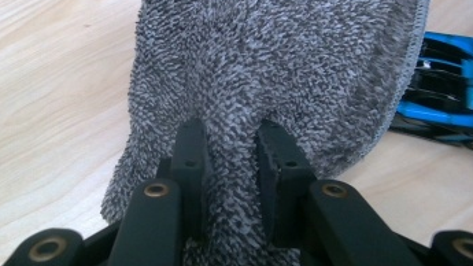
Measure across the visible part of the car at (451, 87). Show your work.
Physical span: about 6.6 cm
Opposite edges: (439, 142), (463, 37)
Span in pixels = sqrt((463 - 439)^2 + (142 - 37)^2) = 108 px
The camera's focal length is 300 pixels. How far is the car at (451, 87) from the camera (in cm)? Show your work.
Distance from the camera = focal length * physical span / span in pixels = 300 * 6.6 / 108 = 18.3 cm
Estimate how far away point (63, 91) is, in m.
0.204
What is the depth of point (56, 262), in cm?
5.3
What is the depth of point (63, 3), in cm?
22.9
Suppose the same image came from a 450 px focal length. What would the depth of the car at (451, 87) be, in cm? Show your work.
Distance from the camera = focal length * physical span / span in pixels = 450 * 6.6 / 108 = 27.5 cm
